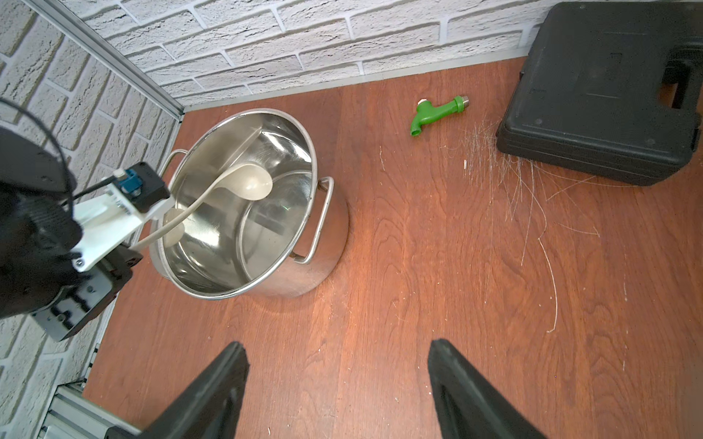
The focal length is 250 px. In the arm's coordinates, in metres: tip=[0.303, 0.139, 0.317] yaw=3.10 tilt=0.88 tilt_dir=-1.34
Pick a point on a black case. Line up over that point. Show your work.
Black case: at (587, 119)
Where the gripper would land: (405, 330)
Offset right in the image ≈ 0.257 m
Offset up in the image ≈ 0.244 m
Image right, in the arm's axes = (cos(yaw), sin(yaw)) = (cos(3.10), sin(3.10)) = (-0.999, 0.042)
Image up, in the arm's axes = (-sin(yaw), cos(yaw)) = (-0.042, -0.999)
Move = offset right · image right + offset up · image up = 0.257 · (-0.999, 0.042) + 0.244 · (-0.042, -0.999) = (-0.267, -0.233) m
Goal = tip + move = (0.303, 0.139) + (-0.267, -0.233) = (0.036, -0.094) m
Distance to move = √((-0.267)² + (-0.233)²) = 0.354 m
Already lined up (within 0.02 m)? 0.354 ≥ 0.02, so no
